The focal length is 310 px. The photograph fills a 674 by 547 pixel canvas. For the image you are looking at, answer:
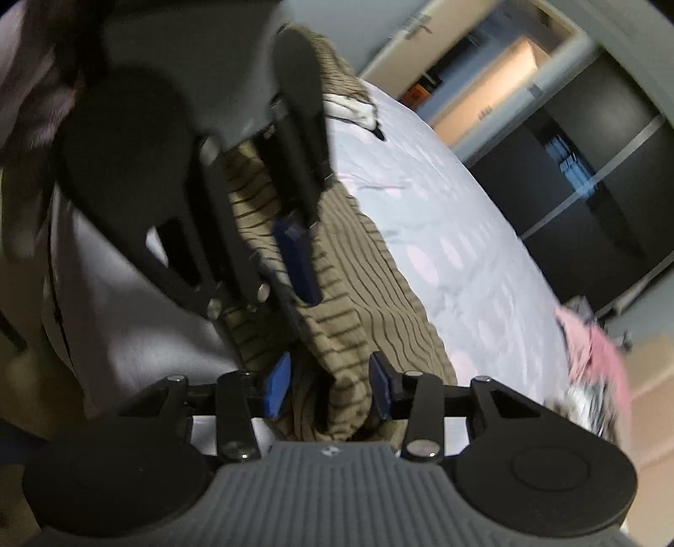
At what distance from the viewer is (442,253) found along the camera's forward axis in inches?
19.25

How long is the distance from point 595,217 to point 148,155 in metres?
2.664

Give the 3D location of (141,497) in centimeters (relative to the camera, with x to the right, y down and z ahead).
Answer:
(-3.0, 3.5, 3.4)

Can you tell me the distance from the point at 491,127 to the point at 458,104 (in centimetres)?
134.0

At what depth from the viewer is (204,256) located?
0.307 ft

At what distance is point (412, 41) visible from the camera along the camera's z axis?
5.674ft

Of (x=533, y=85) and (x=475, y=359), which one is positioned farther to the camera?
(x=533, y=85)

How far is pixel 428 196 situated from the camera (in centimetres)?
63.9

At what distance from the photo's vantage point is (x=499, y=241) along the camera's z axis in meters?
0.929

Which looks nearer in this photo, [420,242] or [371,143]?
[420,242]

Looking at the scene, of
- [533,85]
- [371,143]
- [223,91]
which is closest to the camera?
[223,91]

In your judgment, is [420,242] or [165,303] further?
[420,242]

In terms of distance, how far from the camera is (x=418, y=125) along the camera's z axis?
1242mm

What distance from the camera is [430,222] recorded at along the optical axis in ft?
1.770

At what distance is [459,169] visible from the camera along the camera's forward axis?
1.214m

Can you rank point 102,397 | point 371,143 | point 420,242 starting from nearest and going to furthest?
point 102,397 < point 420,242 < point 371,143

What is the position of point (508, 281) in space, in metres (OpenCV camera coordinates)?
(0.458, 0.005, 0.725)

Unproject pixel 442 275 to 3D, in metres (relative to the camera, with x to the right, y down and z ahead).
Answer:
(0.162, -0.006, 0.444)

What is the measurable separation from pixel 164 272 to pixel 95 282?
115 mm

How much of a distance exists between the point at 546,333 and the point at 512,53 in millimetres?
3702

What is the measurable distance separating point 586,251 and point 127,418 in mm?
2644

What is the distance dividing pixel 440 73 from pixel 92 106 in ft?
13.659

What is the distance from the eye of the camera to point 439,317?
0.367m
